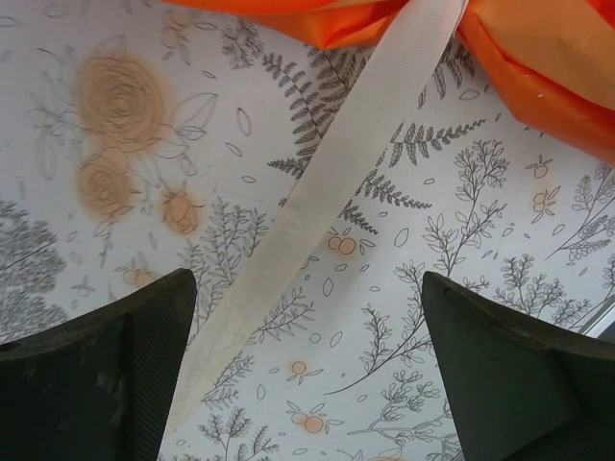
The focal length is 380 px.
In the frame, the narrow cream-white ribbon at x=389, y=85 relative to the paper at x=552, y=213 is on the left.
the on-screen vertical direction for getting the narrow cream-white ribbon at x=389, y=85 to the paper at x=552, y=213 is down
